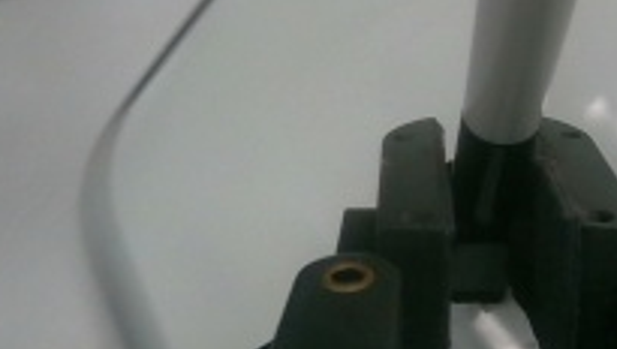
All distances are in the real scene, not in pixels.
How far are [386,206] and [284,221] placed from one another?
72 mm

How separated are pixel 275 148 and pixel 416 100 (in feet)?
0.131

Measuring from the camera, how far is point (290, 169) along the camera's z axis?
0.512 feet

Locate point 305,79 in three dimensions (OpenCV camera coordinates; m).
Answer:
(0.000, -0.023, 0.163)

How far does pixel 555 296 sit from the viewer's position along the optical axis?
7.8 centimetres

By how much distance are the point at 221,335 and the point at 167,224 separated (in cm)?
3.9

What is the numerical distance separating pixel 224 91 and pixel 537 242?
0.374ft

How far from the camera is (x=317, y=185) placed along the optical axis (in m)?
0.149

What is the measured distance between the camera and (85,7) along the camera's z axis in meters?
0.327

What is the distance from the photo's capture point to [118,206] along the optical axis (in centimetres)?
23.5

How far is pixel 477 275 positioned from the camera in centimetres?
9.8

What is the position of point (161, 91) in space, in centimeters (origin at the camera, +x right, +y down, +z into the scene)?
(-4.2, -2.5, 20.2)

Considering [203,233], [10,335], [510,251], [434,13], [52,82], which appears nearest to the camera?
[510,251]

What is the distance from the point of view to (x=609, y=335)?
0.236ft

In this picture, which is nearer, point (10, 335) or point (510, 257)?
point (510, 257)

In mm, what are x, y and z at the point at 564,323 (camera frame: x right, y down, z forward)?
(30, 18, 75)

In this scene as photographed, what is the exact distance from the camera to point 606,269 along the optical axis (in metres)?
0.070

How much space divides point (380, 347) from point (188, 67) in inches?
5.87

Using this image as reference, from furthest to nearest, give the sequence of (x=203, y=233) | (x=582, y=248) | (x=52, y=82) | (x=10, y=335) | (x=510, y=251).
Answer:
(x=52, y=82)
(x=10, y=335)
(x=203, y=233)
(x=510, y=251)
(x=582, y=248)

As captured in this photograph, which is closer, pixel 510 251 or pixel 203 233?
pixel 510 251

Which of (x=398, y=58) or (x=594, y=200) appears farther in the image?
(x=398, y=58)

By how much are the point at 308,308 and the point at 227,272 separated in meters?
0.093

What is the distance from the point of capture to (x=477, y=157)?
0.293 ft
